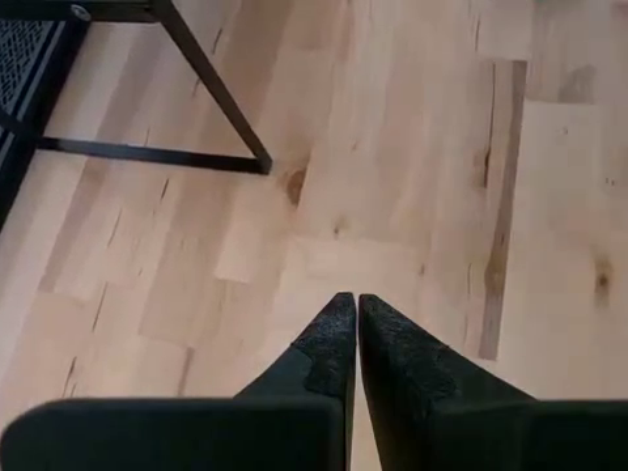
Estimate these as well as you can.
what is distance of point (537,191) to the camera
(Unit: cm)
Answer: 25.1cm
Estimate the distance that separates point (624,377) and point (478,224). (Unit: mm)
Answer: 109mm
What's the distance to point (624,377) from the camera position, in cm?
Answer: 21.3cm
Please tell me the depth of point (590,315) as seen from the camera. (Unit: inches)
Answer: 8.9in
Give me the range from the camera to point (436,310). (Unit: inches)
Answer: 9.5in
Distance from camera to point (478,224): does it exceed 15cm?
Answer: Yes
